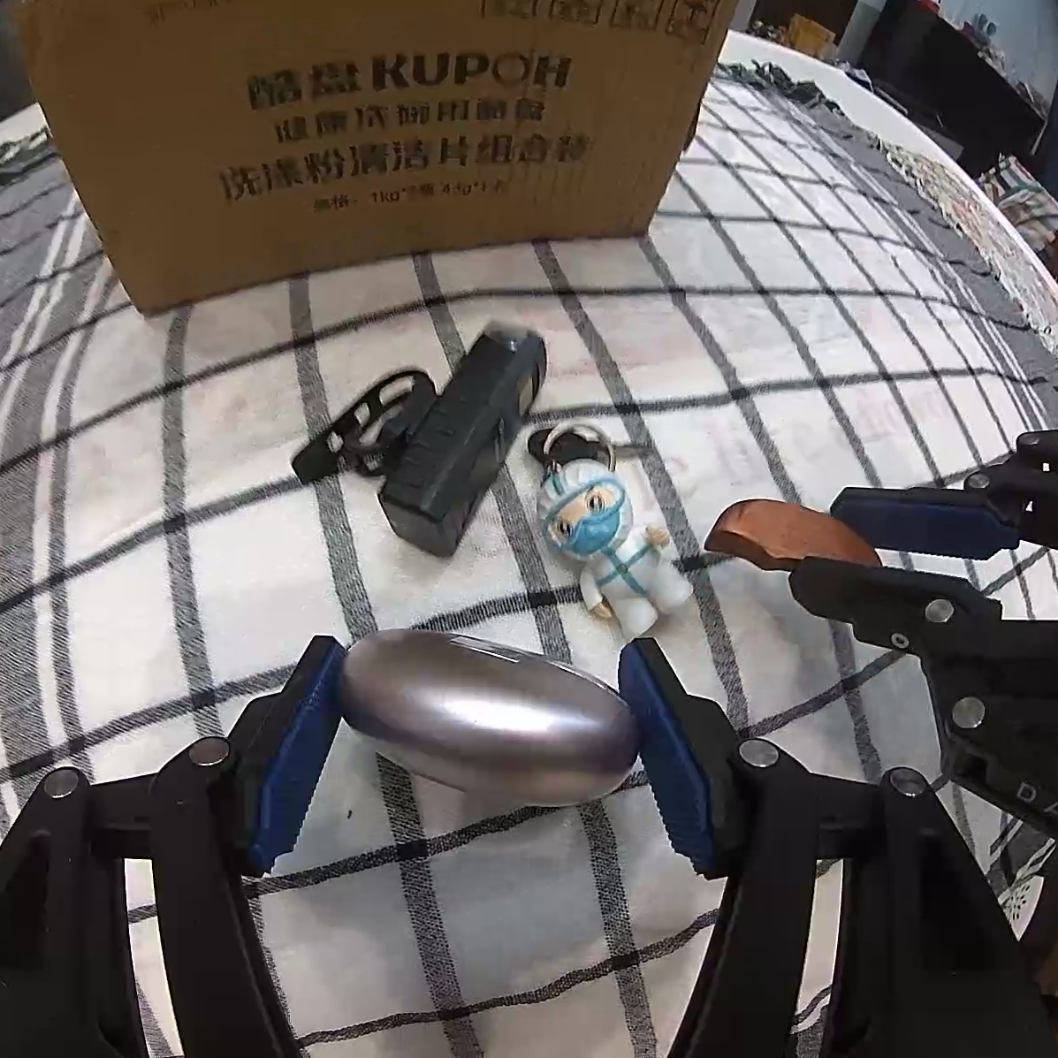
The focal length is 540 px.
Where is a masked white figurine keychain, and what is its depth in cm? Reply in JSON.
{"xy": [612, 537], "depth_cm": 14.0}
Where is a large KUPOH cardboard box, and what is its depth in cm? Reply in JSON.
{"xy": [391, 112], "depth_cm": 13.8}
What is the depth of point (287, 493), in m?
0.16
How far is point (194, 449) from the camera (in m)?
0.17
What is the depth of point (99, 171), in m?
0.12
